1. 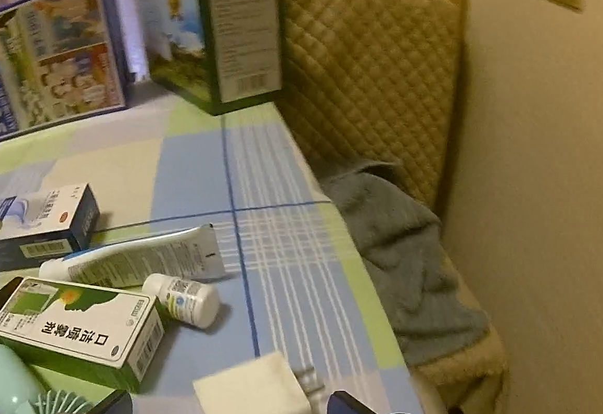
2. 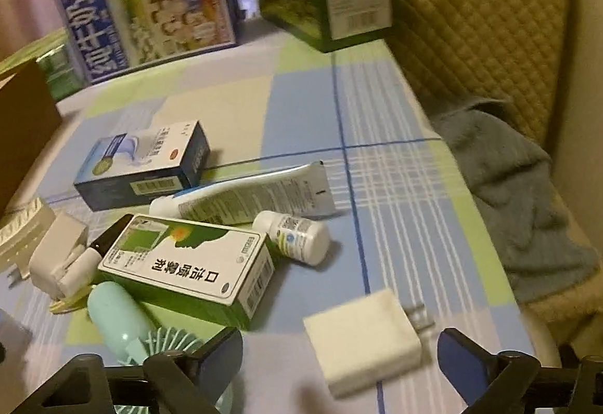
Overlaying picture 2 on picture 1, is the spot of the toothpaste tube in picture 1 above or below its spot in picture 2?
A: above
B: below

B

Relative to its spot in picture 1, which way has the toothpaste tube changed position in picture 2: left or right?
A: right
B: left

A

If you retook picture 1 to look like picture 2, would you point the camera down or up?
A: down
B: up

A

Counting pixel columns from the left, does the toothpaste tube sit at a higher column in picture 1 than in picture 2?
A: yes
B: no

B

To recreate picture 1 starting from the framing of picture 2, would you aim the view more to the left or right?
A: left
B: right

B

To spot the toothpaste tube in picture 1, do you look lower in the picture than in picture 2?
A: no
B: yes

B

